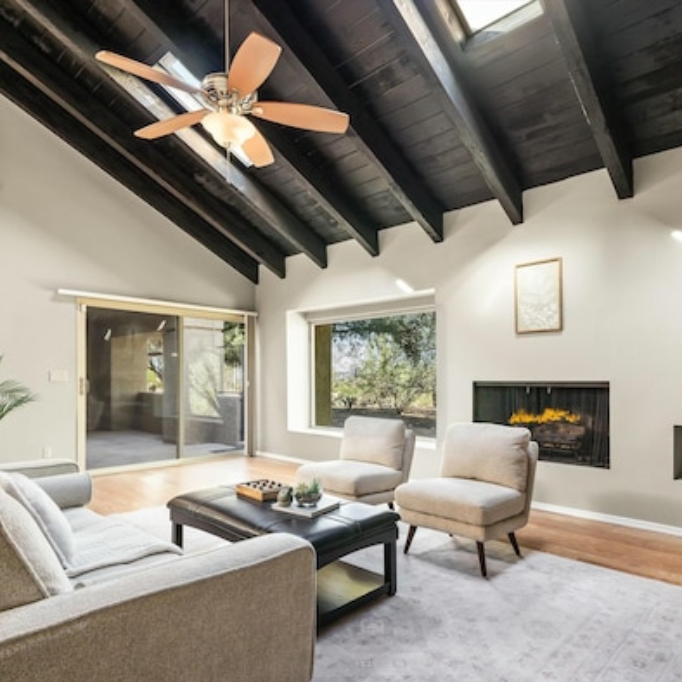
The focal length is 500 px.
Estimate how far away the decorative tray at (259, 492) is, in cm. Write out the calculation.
Edges: (234, 488), (291, 489)
True span ≈ 33.5 cm
Span in the image = √((291 − 234)² + (489 − 488)²) = 57 px
Depth = focal length × true span / span in the image = 500 × 33.5 / 57 = 293.9 cm
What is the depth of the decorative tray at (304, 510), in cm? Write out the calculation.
Edges: (274, 510), (340, 499)
True span ≈ 36.4 cm
Span in the image = √((340 − 274)² + (510 − 499)²) = 67 px
Depth = focal length × true span / span in the image = 500 × 36.4 / 67 = 271.6 cm
